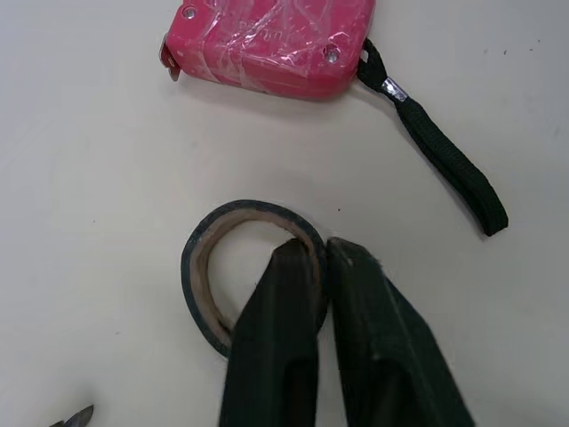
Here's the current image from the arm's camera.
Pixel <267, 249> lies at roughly 10 cm from the camera.
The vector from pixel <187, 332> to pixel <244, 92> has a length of 8 cm.
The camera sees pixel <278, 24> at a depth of 10 cm.
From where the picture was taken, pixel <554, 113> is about 10 cm away.
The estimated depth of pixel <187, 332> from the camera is 10 cm.
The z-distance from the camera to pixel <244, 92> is 11 cm.
